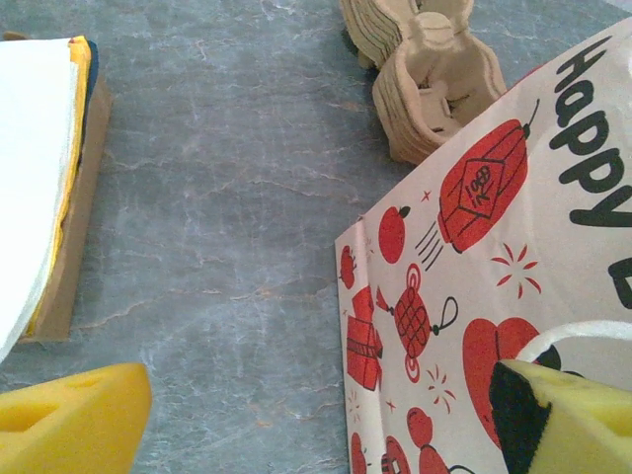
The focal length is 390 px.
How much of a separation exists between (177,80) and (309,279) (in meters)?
0.220

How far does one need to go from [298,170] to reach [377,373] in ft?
0.639

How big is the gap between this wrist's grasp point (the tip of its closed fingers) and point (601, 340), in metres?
0.092

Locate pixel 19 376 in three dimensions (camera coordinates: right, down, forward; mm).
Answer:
(-204, 97, 269)

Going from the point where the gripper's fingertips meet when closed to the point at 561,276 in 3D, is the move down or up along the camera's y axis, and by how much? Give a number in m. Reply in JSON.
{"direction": "up", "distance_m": 0.021}

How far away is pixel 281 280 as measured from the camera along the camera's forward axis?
333 mm

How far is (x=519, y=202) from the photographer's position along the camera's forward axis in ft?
0.496

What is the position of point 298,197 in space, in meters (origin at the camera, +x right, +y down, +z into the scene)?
(-0.011, -0.038, 0.357)

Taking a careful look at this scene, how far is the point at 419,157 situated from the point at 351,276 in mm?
125

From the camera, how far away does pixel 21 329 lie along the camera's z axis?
22.4cm

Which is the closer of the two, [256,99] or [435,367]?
[435,367]

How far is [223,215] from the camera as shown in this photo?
1.100 feet

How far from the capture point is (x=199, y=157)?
343mm

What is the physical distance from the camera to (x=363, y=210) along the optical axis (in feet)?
1.218

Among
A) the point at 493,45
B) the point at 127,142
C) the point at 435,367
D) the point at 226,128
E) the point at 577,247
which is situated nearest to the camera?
the point at 577,247

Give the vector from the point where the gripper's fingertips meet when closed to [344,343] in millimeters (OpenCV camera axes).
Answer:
(25, 50, 218)

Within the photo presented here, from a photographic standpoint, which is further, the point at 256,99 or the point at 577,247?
the point at 256,99

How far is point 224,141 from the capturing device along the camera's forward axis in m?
0.353

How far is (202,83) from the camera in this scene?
0.362 m

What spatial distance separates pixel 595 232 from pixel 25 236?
296 mm

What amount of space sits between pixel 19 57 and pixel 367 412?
1.105ft

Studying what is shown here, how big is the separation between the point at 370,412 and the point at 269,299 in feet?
0.390

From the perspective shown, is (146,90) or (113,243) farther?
(146,90)

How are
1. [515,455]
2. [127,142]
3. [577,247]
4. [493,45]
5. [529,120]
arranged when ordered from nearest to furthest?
[515,455], [577,247], [529,120], [127,142], [493,45]

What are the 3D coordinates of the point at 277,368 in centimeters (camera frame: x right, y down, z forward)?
(-2.7, 10.6, 31.4)

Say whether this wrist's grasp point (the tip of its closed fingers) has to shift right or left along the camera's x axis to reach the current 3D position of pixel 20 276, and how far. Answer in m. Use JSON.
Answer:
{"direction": "left", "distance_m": 0.179}

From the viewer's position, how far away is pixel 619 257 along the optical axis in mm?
117
